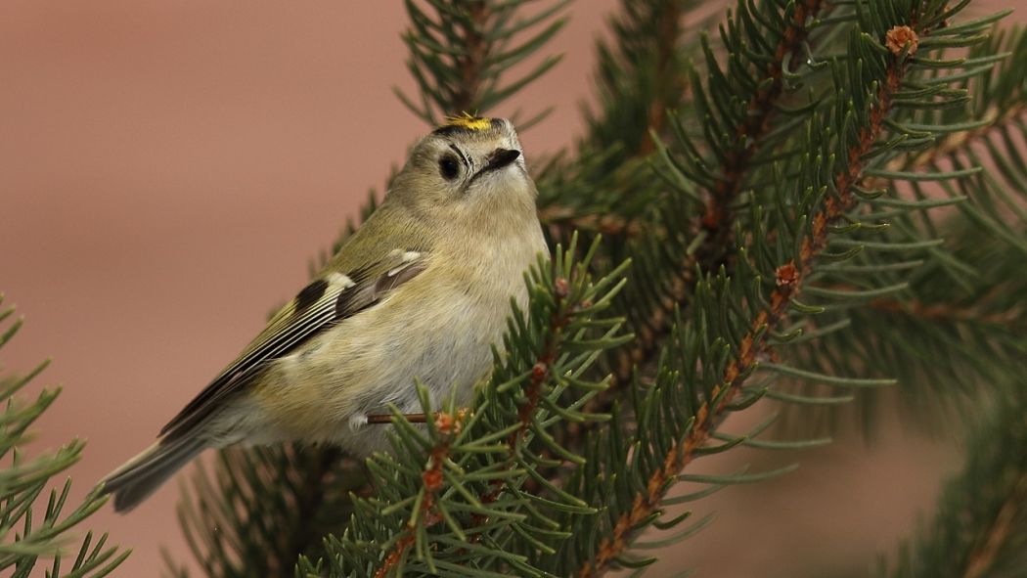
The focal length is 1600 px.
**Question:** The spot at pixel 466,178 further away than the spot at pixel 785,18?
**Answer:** Yes.

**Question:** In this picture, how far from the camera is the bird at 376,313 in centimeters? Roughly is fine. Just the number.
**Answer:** 24

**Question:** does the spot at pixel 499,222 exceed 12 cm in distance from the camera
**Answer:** Yes.

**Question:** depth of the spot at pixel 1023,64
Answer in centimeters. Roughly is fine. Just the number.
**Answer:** 21

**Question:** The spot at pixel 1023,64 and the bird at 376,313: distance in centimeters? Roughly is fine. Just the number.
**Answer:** 10

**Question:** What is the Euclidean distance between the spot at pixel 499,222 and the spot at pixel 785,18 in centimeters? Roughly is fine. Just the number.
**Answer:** 7

